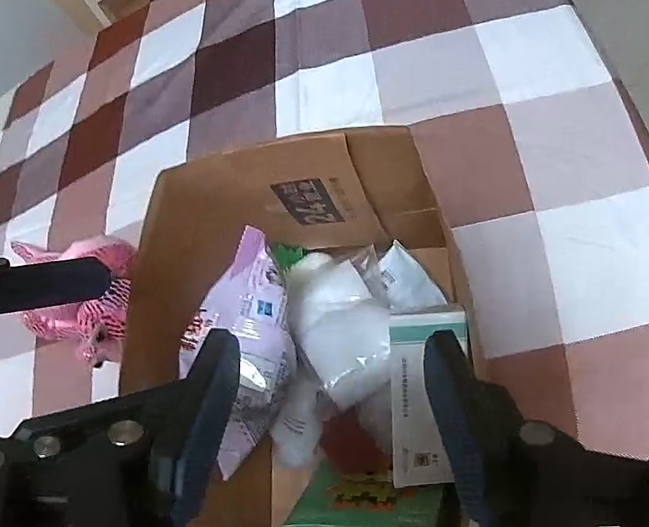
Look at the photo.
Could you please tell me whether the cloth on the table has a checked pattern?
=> Yes, the cloth has a checked pattern.
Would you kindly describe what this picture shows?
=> A dark gripper is positioned over an open cardboard box filled with assorted packages, on a brown and white checked cloth with a pink plush toy to the left.
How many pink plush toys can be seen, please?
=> There is one pink plush toy.
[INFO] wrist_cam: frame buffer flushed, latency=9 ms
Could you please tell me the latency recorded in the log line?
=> 9 ms
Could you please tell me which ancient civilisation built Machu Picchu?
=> The Inca
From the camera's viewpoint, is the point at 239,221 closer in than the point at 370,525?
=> no
